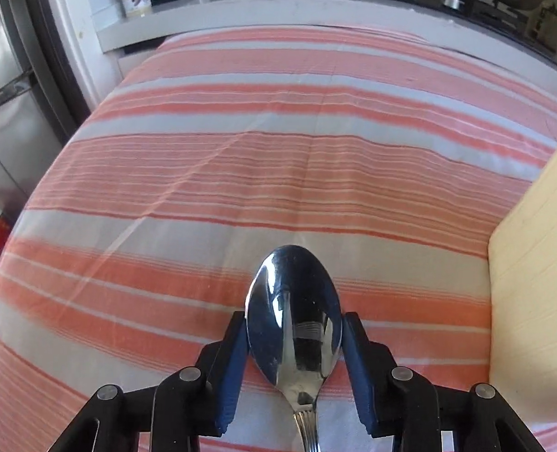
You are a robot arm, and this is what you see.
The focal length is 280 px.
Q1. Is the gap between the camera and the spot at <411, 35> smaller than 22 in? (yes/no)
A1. Yes.

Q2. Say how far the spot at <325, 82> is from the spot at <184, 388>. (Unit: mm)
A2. Looks like 259 mm.

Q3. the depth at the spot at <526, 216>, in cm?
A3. Roughly 10.4 cm from the viewpoint.

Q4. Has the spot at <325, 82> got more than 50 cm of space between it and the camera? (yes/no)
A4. No.

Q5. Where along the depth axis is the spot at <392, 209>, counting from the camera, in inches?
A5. Maybe 6.0 in.

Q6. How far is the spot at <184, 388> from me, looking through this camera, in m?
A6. Roughly 0.067 m from the viewpoint.

